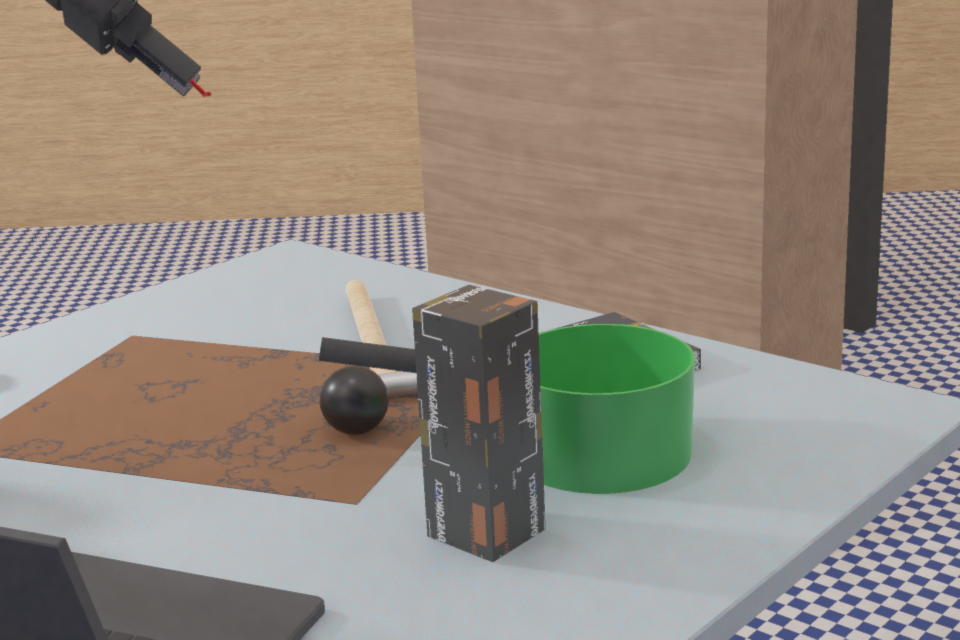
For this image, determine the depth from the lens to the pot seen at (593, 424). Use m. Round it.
1.2 m

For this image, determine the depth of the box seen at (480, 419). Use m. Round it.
1.1 m

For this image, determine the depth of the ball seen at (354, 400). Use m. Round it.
1.4 m

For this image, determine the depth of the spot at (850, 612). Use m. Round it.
2.5 m

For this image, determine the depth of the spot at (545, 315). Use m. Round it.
1.7 m

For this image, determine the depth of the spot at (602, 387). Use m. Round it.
1.4 m

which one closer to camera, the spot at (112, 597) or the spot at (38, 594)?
The spot at (38, 594)

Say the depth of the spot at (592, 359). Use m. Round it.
1.4 m

